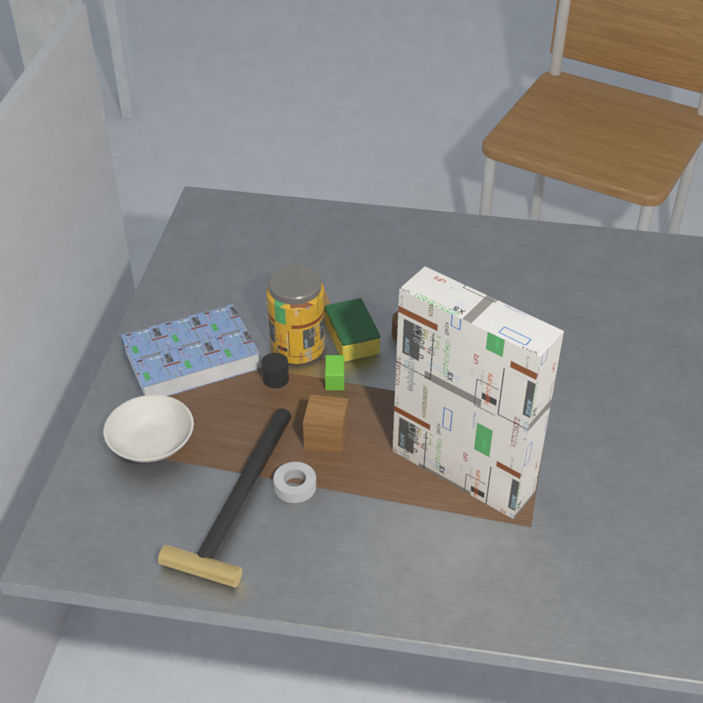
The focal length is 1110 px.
Question: Work out how far the bowl at (148, 428) is from the camera's viewpoint. In cm, please.
Answer: Approximately 167cm

Question: Give the depth of the hammer at (228, 514) relative to the camera. In cm, please.
Answer: Approximately 152cm

Question: What depth would a depth sensor at the camera report for the book at (190, 352)? In cm, please.
Answer: Approximately 174cm

